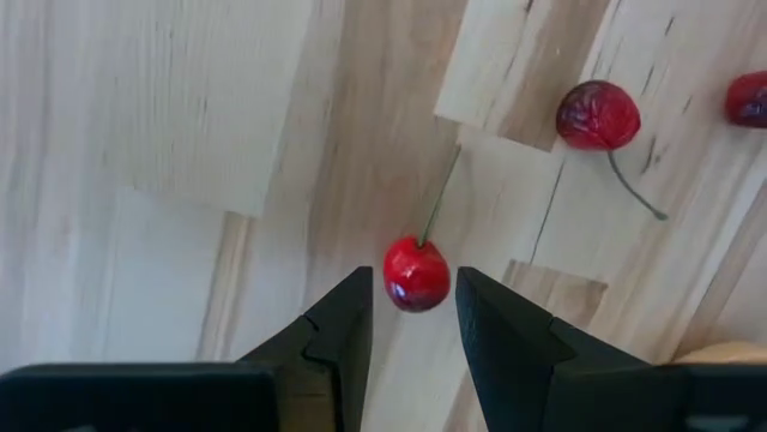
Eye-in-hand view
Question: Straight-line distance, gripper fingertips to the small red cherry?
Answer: 0.005 metres

